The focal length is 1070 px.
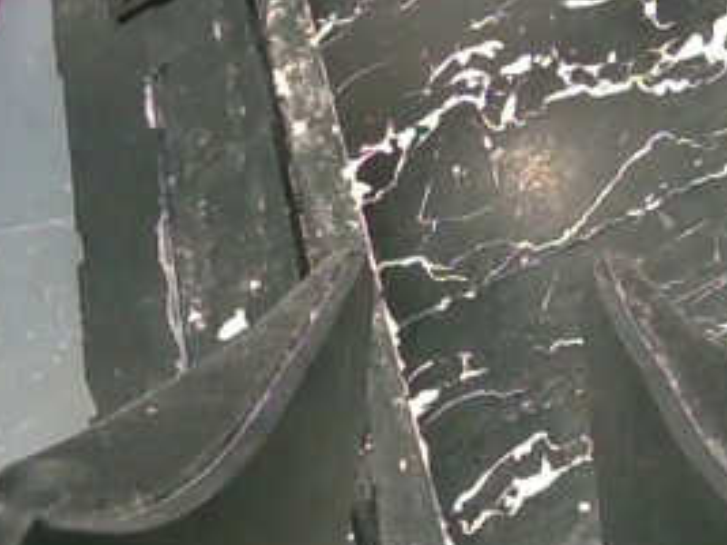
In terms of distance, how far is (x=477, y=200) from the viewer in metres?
0.43

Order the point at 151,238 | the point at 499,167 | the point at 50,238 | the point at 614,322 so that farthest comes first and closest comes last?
the point at 50,238, the point at 151,238, the point at 499,167, the point at 614,322

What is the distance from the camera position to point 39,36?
631 mm

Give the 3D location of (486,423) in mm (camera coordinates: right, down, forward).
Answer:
(46, 55, 402)

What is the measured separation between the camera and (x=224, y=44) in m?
0.55

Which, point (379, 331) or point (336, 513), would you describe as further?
point (379, 331)

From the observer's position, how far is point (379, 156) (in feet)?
1.53

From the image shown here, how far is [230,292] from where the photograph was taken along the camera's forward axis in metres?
0.49

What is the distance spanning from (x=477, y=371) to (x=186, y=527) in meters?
0.35

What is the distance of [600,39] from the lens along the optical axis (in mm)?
425

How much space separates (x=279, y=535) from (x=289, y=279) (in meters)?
0.39

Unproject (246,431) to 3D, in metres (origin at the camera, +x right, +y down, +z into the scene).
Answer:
(-0.009, 0.012, 0.089)

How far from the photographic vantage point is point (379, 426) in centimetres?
42.9

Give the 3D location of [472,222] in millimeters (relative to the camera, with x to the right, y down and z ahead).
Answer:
(44, -21, 432)

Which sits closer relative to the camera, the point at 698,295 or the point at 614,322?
the point at 614,322

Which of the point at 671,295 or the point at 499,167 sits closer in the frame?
the point at 671,295

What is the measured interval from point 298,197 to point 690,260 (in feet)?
0.62

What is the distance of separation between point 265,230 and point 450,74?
110mm

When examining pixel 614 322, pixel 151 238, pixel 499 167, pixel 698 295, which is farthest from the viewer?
pixel 151 238

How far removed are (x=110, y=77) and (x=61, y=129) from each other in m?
0.04

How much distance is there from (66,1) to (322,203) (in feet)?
0.81

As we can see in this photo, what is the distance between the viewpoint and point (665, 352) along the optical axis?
104mm

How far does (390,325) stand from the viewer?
0.44 metres
